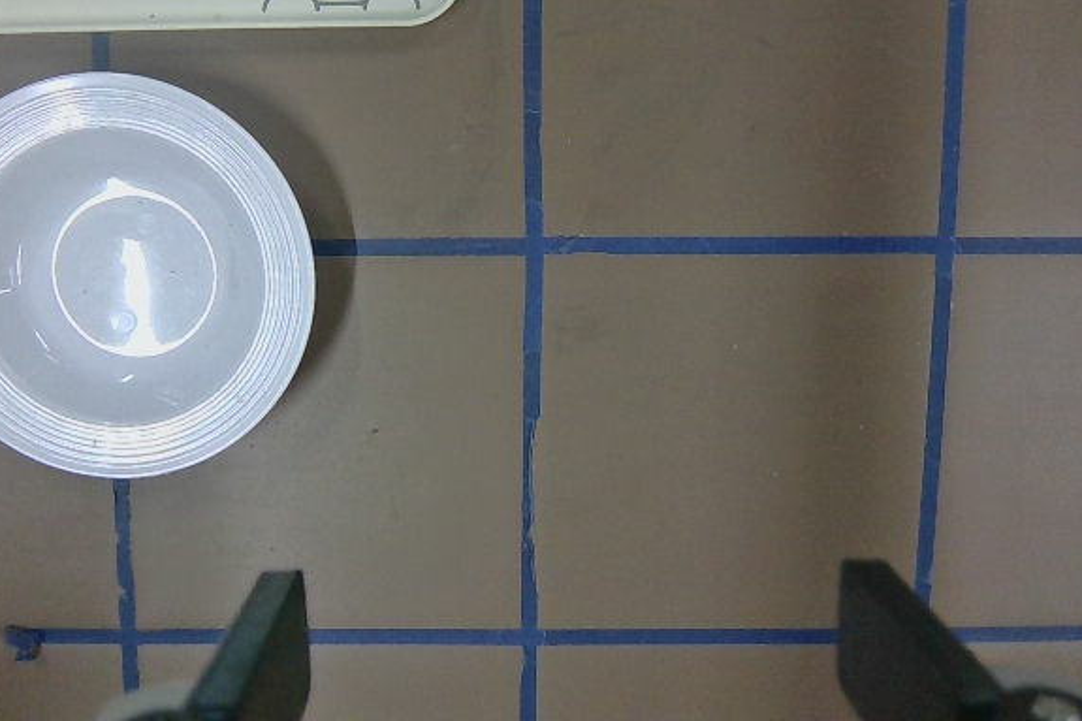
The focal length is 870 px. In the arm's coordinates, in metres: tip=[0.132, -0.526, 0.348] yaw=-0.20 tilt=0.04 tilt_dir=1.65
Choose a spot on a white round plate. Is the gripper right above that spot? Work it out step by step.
White round plate: at (111, 260)
Where the gripper would land: (532, 335)
Error right in the picture ≈ -0.238 m
Error up in the picture ≈ 0.048 m
Picture right, in the arm's axes = (cos(yaw), sin(yaw)) = (cos(-0.20), sin(-0.20)) = (0.980, -0.199)
Picture up, in the arm's axes = (-sin(yaw), cos(yaw)) = (0.199, 0.980)
Move = error right × picture right + error up × picture up = -0.238 × (0.980, -0.199) + 0.048 × (0.199, 0.980) = (-0.224, 0.094) m
New position = tip + move = (0.132, -0.526) + (-0.224, 0.094) = (-0.092, -0.432) m
Distance to move = √((-0.224)² + 0.094²) = 0.243 m
Lined up (within 0.02 m)? 0.243 ≥ 0.02, so no
